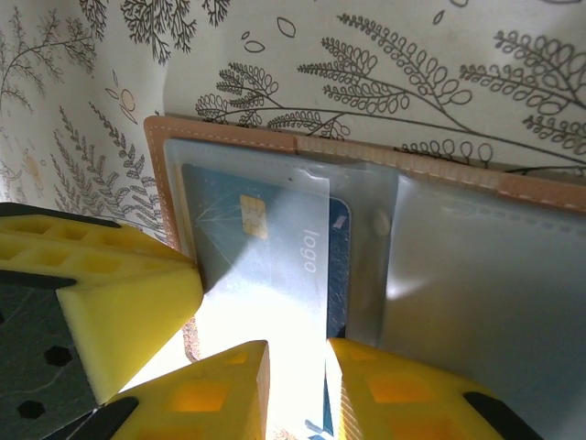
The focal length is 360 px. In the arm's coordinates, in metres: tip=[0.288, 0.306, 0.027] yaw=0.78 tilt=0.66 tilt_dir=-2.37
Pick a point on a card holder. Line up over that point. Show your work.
Card holder: pixel (449, 292)
Going straight down, the gripper lands at: (312, 343)
Offset right in the picture ≈ 0.032 m
Offset up in the picture ≈ 0.029 m
Picture right, in the arm's axes = (cos(yaw), sin(yaw)) = (cos(0.78), sin(0.78)) = (0.711, 0.703)
Picture up, in the arm's axes = (-sin(yaw), cos(yaw)) = (-0.703, 0.711)
Move = offset right × picture right + offset up × picture up = 0.032 × (0.711, 0.703) + 0.029 × (-0.703, 0.711) = (0.002, 0.043) m
Goal = tip + move = (0.288, 0.306) + (0.002, 0.043) = (0.290, 0.349) m
Length of the move = √(0.002² + 0.043²) = 0.043 m
Lined up already (within 0.02 m)? 0.043 ≥ 0.02, so no
